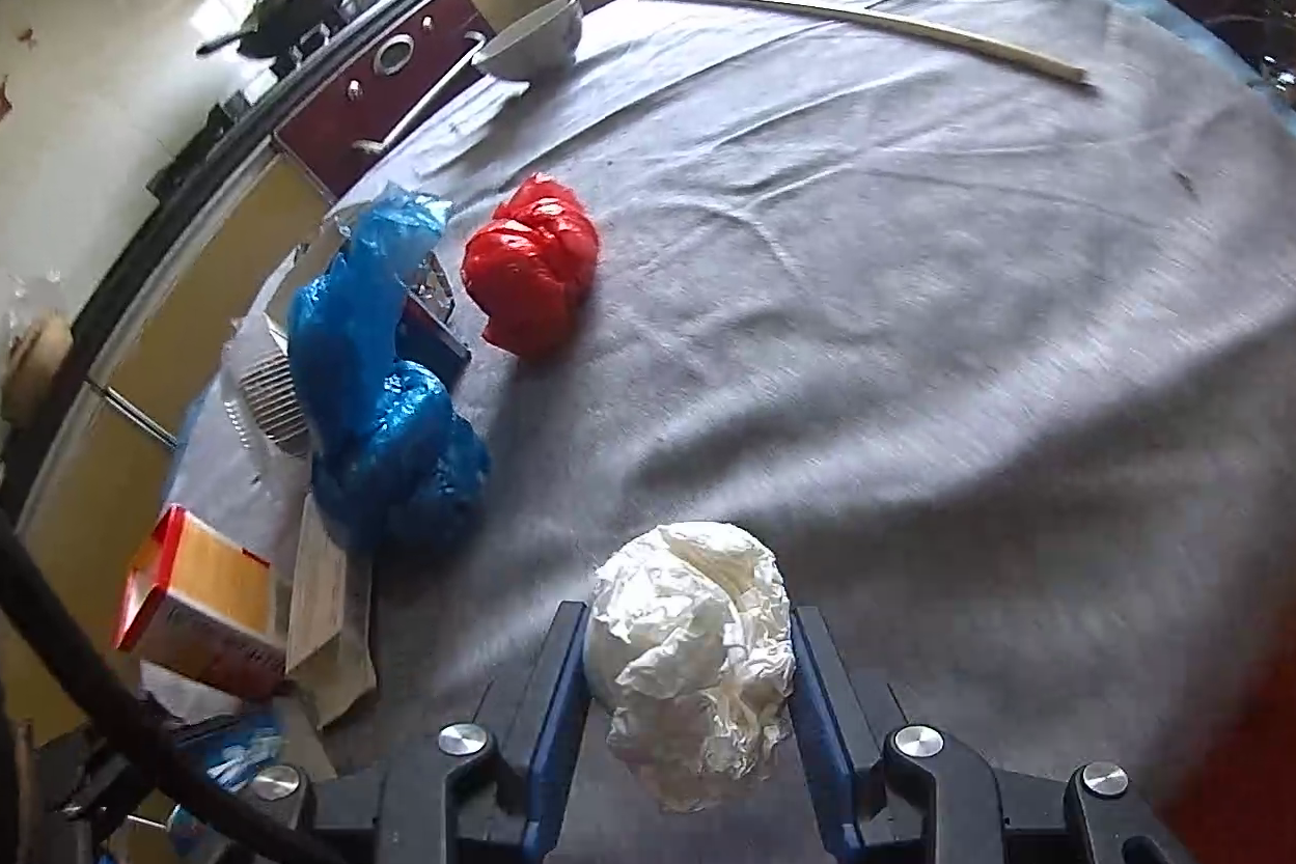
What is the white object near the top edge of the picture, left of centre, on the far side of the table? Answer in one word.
Bowl
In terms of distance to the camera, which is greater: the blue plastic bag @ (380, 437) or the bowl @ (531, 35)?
the bowl
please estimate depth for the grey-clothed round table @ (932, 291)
about 0.190 m
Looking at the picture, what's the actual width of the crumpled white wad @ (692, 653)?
about 0.035 m
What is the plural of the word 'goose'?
Geese
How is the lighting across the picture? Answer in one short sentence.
It is uneven, with a bright glare at the top left and soft shadows across the lower part.
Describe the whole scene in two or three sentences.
A gripper with two dark jaws holds a crumpled white wad above a table covered in wrinkled grey cloth. A red bundle, a blue plastic bag and some boxes are gathered on the left side of the table, with a bowl and a long thin stick farther back. Beyond the table are a pale floor and cabinets with yellow and dark red fronts.
